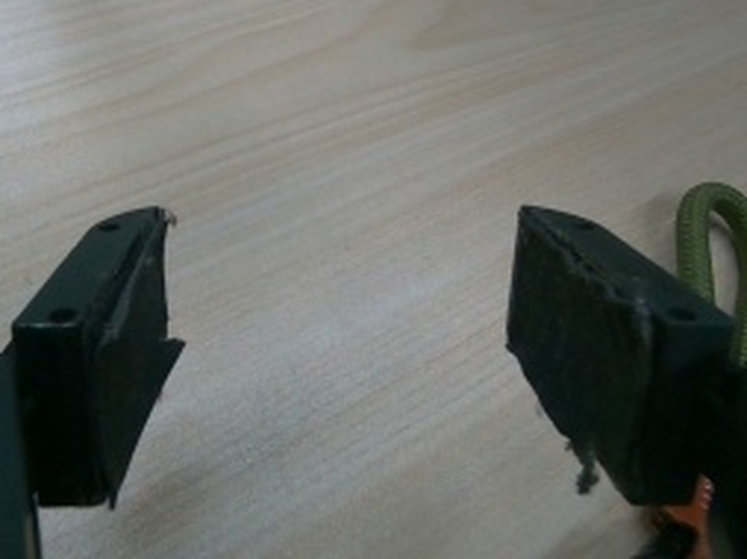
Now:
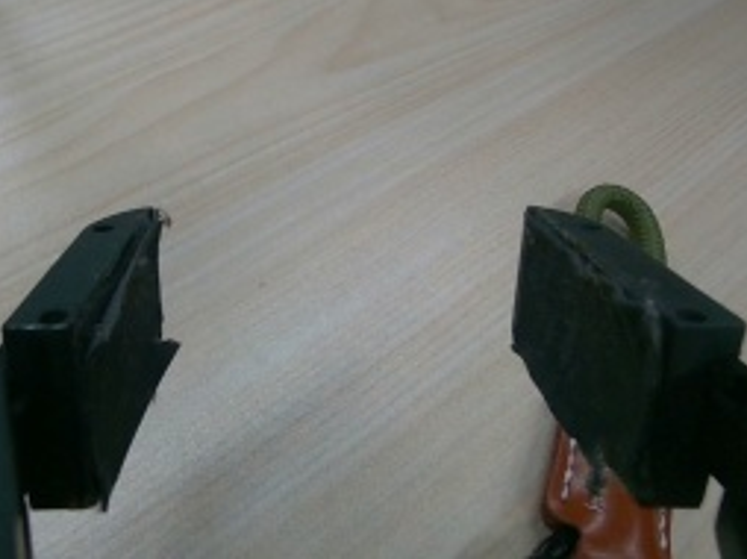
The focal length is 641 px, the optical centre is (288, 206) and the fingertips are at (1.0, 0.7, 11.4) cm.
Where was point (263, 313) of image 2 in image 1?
[351, 274]
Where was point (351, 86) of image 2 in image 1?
[441, 64]
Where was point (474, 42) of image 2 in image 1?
[567, 35]
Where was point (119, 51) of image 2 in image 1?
[204, 7]
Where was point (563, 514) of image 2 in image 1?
[678, 514]
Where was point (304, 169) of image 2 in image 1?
[393, 138]
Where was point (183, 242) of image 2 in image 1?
[267, 197]
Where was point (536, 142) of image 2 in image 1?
[632, 138]
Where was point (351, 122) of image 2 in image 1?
[441, 98]
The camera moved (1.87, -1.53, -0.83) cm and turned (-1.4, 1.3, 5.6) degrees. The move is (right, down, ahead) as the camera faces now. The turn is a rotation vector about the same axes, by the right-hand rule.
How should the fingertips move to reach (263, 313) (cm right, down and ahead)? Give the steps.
Match in image 1: (351, 274)
Lens distortion: small
Without the rotation = (351, 274) rotated by (1.4, -1.3, -5.6) degrees = (342, 252)
Disparity in x = 342 − 263 = 79 px
Pixels from centre = 342 − 288 = 54 px
Depth = (focal length × move right − pixels from centre × move ahead) / disparity = (641 × 1.87 − 54 × (-0.83)) / 79 = (1198.67 − (-44.82)) / 79 = 1243.49 / 79 = 15.7 cm
Right of the camera = (x − centre x) × depth / focal length = (263 − 288) × 15.7 / 641 = -0.6 cm
Down from the camera = (y − centre y) × depth / focal length = (313 − 206) × 15.7 / 641 = 2.6 cm
Offset = (right, down, depth) − fingertips = (-0.6, 2.6, 15.7) − (1.0, 0.7, 11.4) = (-1.6, 1.9, 4.3) cm
Between the fingers? no
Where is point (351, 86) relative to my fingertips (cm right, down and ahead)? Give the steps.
Match in image 1: (441, 64)
Lens distortion: small
Without the rotation = (441, 64) rotated by (1.4, -1.3, -5.6) degrees = (411, 35)
Disparity in x = 411 − 351 = 60 px
Pixels from centre = 411 − 288 = 123 px
Depth = (focal length × move right − pixels from centre × move ahead) / disparity = (641 × 1.87 − 123 × (-0.83)) / 60 = (1198.67 − (-102.09)) / 60 = 1300.76 / 60 = 21.7 cm
Right of the camera = (x − centre x) × depth / focal length = (351 − 288) × 21.7 / 641 = 2.1 cm
Down from the camera = (y − centre y) × depth / focal length = (86 − 206) × 21.7 / 641 = -4.1 cm
Offset = (right, down, depth) − fingertips = (2.1, -4.1, 21.7) − (1.0, 0.7, 11.4) = (1.1, -4.8, 10.3) cm
Between the fingers? no
